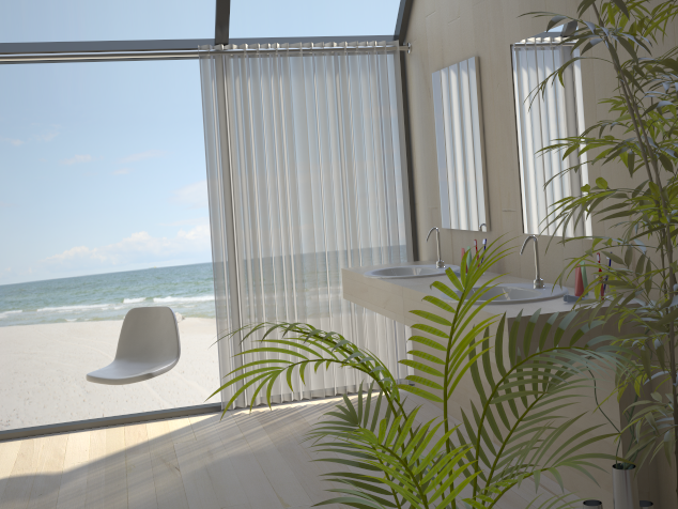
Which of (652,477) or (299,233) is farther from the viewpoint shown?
(299,233)

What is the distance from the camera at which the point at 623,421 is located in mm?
3309

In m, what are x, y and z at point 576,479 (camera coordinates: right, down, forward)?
(0.92, 0.86, 3.68)

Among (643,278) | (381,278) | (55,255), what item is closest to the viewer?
(643,278)

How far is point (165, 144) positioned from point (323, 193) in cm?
1034

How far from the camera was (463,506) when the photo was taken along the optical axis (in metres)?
3.70

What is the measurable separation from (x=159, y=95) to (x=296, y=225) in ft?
34.5

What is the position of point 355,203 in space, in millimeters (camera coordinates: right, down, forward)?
(99, -301, 5581)

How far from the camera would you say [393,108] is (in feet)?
18.6

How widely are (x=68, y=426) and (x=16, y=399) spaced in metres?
10.5

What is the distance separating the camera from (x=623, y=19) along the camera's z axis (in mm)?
2239

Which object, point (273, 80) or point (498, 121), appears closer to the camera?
point (498, 121)

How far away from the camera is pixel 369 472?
13.9ft

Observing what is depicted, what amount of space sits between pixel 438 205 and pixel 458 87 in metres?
0.80

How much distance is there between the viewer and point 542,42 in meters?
3.90

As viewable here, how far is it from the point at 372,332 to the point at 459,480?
5.77 ft

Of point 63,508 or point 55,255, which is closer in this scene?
point 63,508

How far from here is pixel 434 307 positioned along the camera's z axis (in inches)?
155

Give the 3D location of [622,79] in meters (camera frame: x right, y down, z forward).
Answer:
(0.61, -0.38, 1.98)

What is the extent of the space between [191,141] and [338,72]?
10.3 meters

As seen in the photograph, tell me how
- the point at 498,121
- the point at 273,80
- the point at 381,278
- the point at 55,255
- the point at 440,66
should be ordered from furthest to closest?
the point at 55,255
the point at 273,80
the point at 440,66
the point at 381,278
the point at 498,121

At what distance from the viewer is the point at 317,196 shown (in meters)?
5.55

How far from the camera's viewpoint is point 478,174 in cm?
467
